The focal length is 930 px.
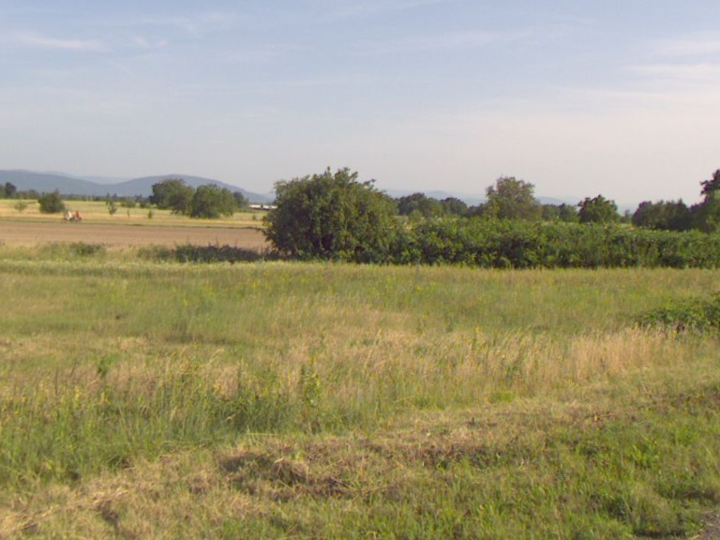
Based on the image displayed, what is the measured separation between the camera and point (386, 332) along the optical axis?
57.8 ft

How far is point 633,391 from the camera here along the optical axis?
9.93 meters

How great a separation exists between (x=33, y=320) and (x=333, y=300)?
707 centimetres

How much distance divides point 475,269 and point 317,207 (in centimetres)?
965

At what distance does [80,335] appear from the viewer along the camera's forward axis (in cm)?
1644

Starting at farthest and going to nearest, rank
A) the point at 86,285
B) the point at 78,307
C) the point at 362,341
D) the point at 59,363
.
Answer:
the point at 86,285 → the point at 78,307 → the point at 362,341 → the point at 59,363

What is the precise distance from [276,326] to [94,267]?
17975 millimetres

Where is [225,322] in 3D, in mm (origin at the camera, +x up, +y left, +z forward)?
(-969, 2632, 18023)

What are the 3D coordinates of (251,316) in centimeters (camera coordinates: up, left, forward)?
(-89, 220, 1864)

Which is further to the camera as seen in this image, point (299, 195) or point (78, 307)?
point (299, 195)

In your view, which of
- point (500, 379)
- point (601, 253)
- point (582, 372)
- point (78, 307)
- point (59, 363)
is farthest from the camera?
point (601, 253)

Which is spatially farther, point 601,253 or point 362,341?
point 601,253

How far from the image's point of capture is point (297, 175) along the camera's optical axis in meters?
43.6

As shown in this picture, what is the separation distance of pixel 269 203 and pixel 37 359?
95.5 ft

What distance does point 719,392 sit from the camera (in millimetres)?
9288

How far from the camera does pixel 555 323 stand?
2029 cm

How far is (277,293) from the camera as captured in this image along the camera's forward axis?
72.3ft

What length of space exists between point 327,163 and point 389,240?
4280 millimetres

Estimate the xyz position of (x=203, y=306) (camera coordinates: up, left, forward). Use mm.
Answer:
(-763, 3441, 20162)

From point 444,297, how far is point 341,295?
2740 mm

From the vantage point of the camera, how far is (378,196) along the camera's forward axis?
41670 mm

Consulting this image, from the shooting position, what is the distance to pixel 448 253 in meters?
39.5
